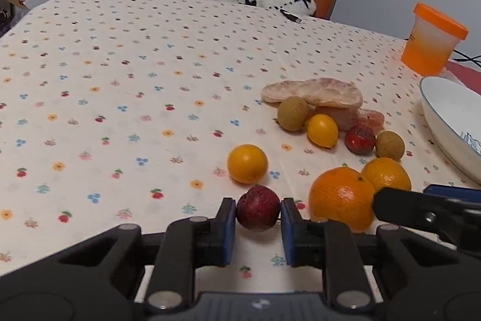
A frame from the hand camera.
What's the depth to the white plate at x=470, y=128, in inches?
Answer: approx. 14.1 inches
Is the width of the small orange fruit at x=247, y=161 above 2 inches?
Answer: no
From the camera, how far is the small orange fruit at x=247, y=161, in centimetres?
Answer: approx. 19.5 centimetres
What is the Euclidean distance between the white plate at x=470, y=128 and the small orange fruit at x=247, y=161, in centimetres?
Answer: approx. 32.9 centimetres
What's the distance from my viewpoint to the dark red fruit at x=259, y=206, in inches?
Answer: approx. 5.9 inches
